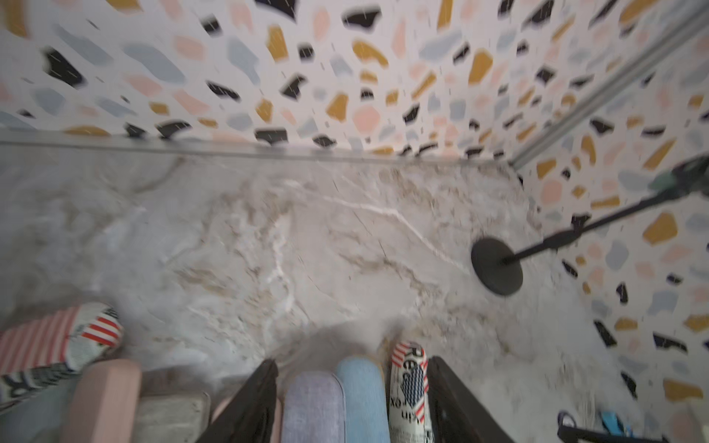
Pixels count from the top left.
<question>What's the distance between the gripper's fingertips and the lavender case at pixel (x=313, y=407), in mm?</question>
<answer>Roughly 188 millimeters.</answer>
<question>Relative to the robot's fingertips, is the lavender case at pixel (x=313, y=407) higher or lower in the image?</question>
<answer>Lower.</answer>
